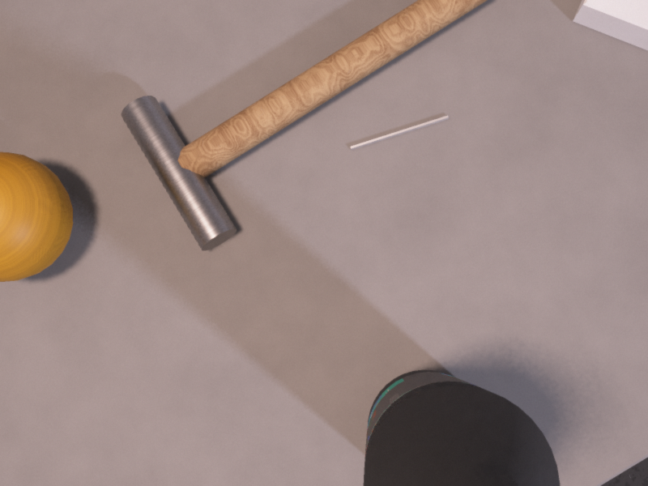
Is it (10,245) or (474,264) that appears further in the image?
(474,264)

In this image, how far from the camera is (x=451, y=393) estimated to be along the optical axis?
10.89 inches

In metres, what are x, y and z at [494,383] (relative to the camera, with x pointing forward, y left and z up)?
(0.461, -0.111, -0.091)

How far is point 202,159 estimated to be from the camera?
1.547 feet

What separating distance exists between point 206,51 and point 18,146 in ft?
0.496

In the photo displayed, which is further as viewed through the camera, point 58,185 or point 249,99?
point 249,99

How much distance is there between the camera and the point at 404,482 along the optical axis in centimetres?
24.7

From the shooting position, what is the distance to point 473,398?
27.2 cm

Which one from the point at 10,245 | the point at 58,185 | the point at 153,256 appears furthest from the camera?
the point at 153,256

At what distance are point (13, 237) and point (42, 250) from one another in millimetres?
21

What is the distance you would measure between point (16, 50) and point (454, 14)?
1.034ft

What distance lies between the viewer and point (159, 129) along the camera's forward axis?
0.476 m

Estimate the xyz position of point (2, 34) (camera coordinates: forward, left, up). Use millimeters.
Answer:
(521, 237, 153)

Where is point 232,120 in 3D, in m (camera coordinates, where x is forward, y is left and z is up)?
(0.475, 0.062, 0.082)

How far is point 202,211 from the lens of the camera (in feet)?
1.523

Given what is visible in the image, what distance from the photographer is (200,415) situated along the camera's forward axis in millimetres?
472

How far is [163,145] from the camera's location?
0.472 metres

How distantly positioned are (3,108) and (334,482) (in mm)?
351

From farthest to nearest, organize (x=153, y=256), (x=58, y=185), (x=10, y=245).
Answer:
1. (x=153, y=256)
2. (x=58, y=185)
3. (x=10, y=245)

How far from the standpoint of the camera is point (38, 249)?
44.0 cm

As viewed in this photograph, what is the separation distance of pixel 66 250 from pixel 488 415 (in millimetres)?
339

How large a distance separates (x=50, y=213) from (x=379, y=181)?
0.214m

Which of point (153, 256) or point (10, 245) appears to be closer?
point (10, 245)
